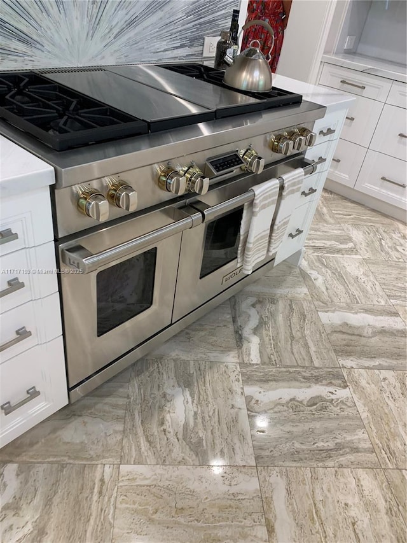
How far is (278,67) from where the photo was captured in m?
3.18

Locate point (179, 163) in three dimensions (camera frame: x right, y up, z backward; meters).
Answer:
(-0.07, 0.30, -1.16)

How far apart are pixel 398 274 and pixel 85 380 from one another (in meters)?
1.90

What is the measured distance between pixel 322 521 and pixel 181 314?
80 centimetres

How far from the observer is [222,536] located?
1170mm

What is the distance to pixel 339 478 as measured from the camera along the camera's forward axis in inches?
53.4

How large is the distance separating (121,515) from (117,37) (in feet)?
5.44

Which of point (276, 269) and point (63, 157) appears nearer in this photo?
point (63, 157)

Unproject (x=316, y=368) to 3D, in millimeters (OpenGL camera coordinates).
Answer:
(469, -401, -1747)

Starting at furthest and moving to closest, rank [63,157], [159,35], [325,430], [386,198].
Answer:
[386,198] → [159,35] → [325,430] → [63,157]

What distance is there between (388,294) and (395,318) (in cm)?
20

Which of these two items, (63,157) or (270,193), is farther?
(270,193)

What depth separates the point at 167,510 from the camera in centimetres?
121

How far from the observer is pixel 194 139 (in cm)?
115

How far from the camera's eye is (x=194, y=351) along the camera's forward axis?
5.65 feet

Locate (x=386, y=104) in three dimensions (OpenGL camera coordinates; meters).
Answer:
(1.20, 1.09, -2.74)

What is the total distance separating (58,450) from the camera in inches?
51.6

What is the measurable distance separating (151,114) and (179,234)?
1.19ft

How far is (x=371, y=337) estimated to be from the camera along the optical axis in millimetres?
1963

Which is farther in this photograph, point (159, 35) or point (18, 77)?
point (159, 35)

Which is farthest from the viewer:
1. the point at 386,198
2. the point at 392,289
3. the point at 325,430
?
the point at 386,198

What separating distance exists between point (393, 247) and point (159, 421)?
1.97m

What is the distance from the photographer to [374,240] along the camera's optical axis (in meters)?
2.74
